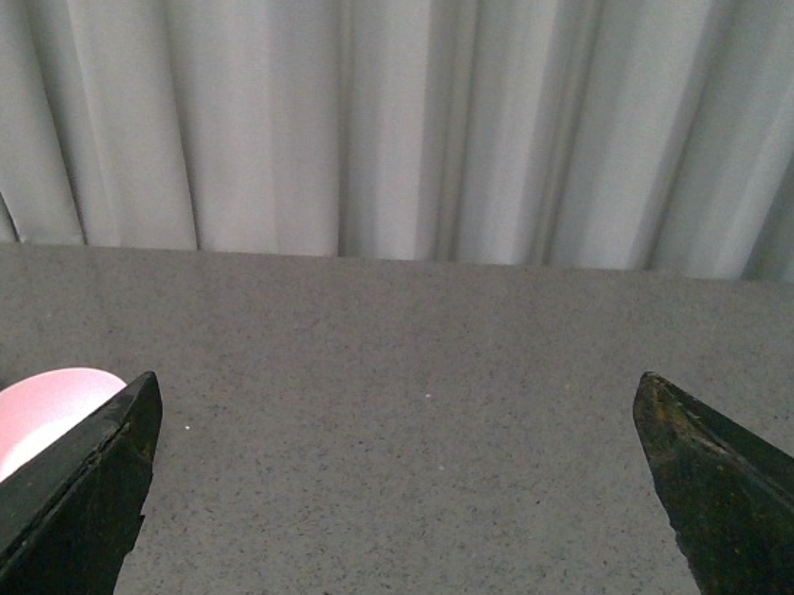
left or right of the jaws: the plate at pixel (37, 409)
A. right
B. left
B

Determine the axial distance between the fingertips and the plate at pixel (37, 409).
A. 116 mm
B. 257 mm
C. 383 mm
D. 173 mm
B

